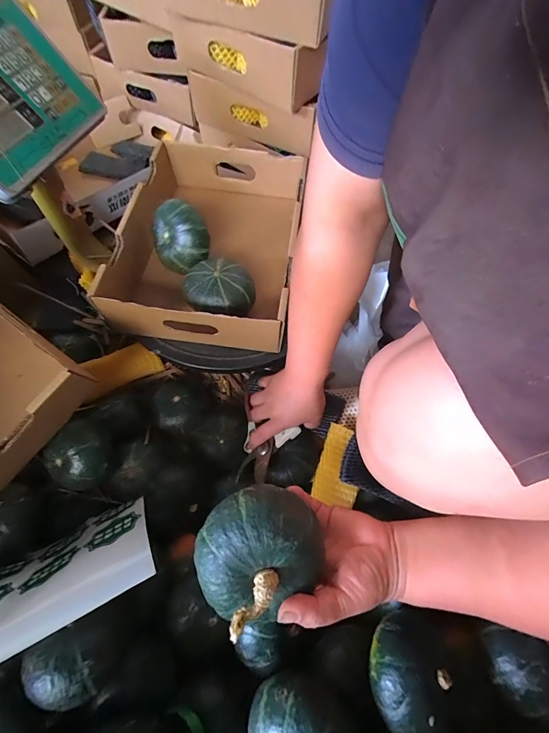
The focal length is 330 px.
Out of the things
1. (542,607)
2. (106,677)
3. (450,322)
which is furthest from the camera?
(106,677)

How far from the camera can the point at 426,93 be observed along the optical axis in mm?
170

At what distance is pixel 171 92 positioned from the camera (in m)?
0.759

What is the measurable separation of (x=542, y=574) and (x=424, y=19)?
337mm

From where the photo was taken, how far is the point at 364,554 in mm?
272

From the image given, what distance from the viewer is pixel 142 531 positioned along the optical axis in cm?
36.5

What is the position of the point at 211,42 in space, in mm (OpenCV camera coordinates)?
(-102, -521, 532)

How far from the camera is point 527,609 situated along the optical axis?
0.764 feet

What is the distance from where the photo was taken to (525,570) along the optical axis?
0.233 meters

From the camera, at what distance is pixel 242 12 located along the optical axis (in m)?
0.468

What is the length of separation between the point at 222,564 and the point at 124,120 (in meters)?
1.049

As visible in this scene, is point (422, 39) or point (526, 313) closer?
point (526, 313)

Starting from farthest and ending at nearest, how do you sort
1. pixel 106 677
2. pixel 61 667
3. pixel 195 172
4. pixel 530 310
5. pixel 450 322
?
pixel 195 172 → pixel 106 677 → pixel 61 667 → pixel 450 322 → pixel 530 310

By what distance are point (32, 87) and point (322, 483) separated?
0.654m

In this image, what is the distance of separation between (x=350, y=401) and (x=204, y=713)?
402 millimetres

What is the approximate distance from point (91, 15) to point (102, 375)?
810mm

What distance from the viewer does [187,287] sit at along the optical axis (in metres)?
0.478

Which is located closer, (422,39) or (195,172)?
(422,39)

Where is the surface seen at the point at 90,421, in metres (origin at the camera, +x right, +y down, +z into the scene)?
(-0.260, 0.077, 0.469)

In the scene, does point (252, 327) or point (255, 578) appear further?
point (252, 327)

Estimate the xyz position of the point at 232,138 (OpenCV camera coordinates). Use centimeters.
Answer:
(-9.2, -50.6, 73.5)

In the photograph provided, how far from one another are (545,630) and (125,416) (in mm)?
513

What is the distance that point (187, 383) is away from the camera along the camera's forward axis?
1.888ft
